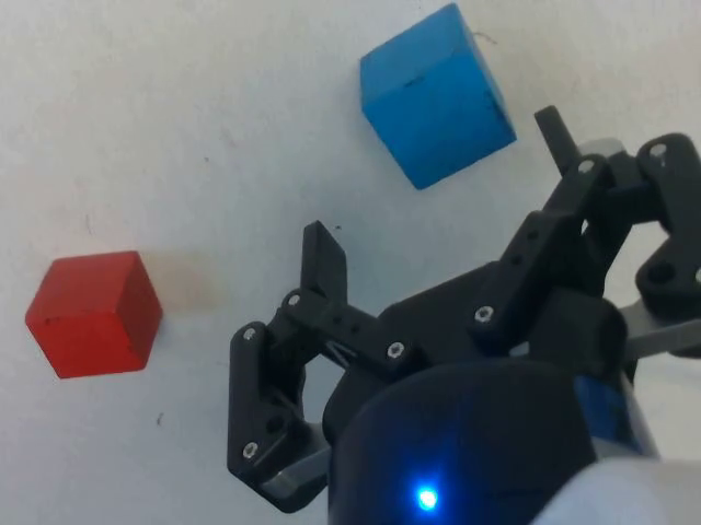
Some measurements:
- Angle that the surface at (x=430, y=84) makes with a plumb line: 83 deg
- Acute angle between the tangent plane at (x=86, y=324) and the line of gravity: 90 deg
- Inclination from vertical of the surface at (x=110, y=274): 0 deg
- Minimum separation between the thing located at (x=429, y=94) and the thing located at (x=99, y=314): 6.6 in
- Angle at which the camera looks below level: 51 deg
